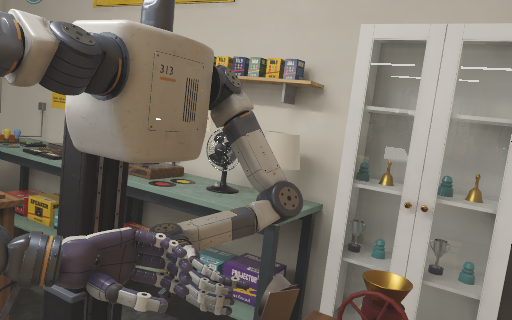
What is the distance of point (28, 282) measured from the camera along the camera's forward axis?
45.8cm

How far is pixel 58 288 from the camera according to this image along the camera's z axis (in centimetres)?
98.1

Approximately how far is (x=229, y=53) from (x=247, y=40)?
0.167 m

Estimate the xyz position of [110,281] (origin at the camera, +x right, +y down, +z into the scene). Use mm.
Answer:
(-175, 146, 492)

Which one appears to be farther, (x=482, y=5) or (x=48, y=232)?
(x=48, y=232)

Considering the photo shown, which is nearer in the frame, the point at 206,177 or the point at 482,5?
the point at 482,5

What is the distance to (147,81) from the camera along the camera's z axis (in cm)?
79.3

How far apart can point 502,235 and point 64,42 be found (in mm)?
1846

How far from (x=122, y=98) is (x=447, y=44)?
1.614m

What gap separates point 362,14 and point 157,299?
2.328m

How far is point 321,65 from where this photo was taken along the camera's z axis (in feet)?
8.442

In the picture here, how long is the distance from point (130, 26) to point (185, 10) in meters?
2.529

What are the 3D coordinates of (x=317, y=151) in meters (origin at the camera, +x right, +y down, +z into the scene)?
(0.391, -0.054, 2.606)

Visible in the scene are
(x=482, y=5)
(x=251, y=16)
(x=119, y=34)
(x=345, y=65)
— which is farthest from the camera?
(x=251, y=16)

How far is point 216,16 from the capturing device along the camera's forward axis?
9.718ft

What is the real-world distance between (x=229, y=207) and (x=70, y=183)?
1302 mm

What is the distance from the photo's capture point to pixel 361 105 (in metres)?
2.064

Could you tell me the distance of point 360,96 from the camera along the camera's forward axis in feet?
6.774

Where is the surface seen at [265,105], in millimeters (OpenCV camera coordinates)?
(64, -370, 2784)

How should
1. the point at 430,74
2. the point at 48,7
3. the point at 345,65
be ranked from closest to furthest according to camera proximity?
the point at 430,74
the point at 345,65
the point at 48,7

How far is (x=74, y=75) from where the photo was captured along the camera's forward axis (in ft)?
2.217

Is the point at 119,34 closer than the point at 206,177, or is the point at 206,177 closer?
the point at 119,34

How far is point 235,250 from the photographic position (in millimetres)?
2948
